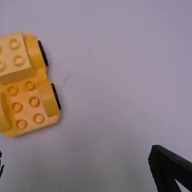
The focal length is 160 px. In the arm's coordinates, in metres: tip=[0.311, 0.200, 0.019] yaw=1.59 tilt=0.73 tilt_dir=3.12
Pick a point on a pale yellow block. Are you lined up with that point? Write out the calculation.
Pale yellow block: pixel (10, 57)
Spot straight below the gripper: (74, 150)
Gap right in the image ≈ -0.054 m
Gap up in the image ≈ 0.077 m
Image right, in the arm's axes = (cos(yaw), sin(yaw)) = (cos(1.59), sin(1.59)) = (-0.019, 1.000)
Image up, in the arm's axes = (-sin(yaw), cos(yaw)) = (-1.000, -0.019)
Move = gap right × image right + gap up × image up = -0.054 × (-0.019, 1.000) + 0.077 × (-1.000, -0.019) = (-0.076, -0.055) m
New position = tip + move = (0.311, 0.200) + (-0.076, -0.055) = (0.235, 0.145) m
Length of the move = √((-0.076)² + (-0.055)²) = 0.094 m
Lined up (within 0.02 m)? 0.094 ≥ 0.02, so no
